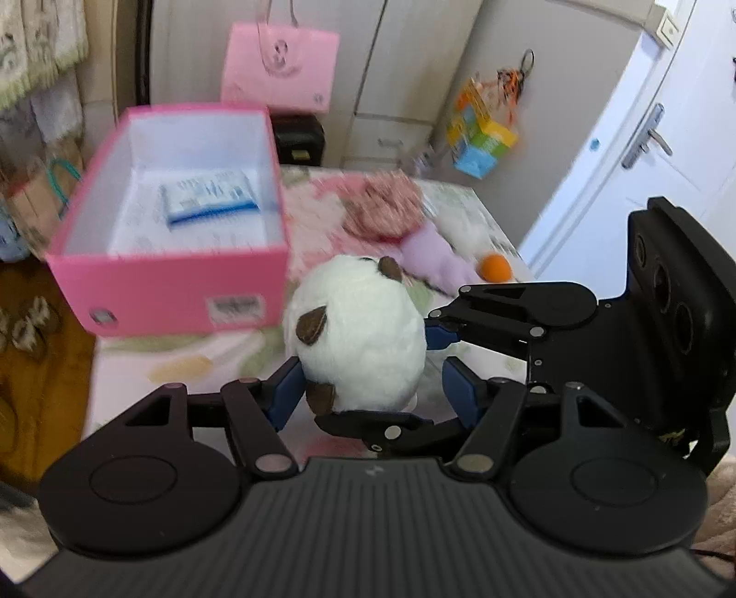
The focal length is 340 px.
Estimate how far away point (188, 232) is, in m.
0.37
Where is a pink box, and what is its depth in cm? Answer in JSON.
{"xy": [169, 280], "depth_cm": 22.9}
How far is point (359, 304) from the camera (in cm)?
14.7
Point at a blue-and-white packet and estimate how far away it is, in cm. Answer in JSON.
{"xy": [208, 200], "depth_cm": 38.6}
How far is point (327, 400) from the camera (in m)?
0.14
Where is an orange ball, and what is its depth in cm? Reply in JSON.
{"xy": [493, 267], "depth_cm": 44.9}
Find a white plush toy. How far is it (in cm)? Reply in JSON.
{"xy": [356, 333], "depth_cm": 14.2}
